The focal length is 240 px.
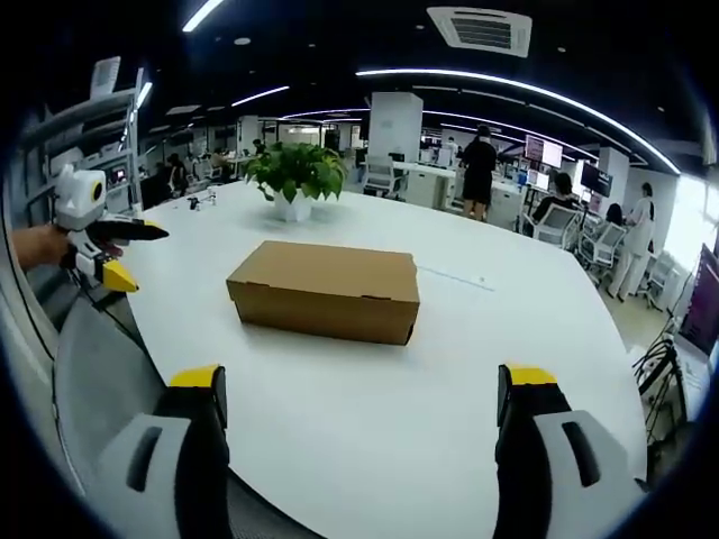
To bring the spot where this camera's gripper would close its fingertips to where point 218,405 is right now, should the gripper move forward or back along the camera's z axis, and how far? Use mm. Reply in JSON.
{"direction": "back", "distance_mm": 58}

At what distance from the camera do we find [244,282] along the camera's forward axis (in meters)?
0.33

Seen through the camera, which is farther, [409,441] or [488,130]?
[488,130]

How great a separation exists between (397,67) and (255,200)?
3992 millimetres

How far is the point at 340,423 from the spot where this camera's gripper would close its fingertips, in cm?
17.8

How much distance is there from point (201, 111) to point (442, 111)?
21.276ft

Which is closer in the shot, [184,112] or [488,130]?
[488,130]

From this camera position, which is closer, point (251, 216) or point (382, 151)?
point (251, 216)

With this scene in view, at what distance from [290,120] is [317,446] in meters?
6.89

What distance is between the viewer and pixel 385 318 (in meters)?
0.33

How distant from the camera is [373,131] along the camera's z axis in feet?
16.83

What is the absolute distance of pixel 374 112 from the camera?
4.90 meters

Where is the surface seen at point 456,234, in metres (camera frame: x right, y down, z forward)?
(0.360, -0.117, 0.829)

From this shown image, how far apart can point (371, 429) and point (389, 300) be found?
172 mm

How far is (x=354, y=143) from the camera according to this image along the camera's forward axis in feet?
18.64

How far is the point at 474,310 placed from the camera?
1.447 feet

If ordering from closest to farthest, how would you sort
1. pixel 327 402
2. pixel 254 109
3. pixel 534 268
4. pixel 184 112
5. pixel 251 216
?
pixel 327 402, pixel 534 268, pixel 251 216, pixel 184 112, pixel 254 109

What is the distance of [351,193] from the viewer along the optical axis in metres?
1.28

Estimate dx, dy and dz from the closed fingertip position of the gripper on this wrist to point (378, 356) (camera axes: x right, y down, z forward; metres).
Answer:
(0.016, 0.083, 0.211)

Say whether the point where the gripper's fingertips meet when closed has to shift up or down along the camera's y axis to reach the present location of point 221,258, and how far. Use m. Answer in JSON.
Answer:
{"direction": "up", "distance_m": 0.074}

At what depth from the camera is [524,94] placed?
2.88m

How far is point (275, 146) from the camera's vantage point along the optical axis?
2.286 ft

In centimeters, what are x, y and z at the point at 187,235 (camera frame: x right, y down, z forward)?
(-65.3, -11.4, 71.5)

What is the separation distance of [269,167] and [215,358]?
636 mm

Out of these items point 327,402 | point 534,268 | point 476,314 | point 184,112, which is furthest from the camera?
point 184,112

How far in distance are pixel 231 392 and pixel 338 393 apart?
0.15 metres

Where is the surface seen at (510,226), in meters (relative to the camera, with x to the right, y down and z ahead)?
(1.932, -0.504, 2.574)
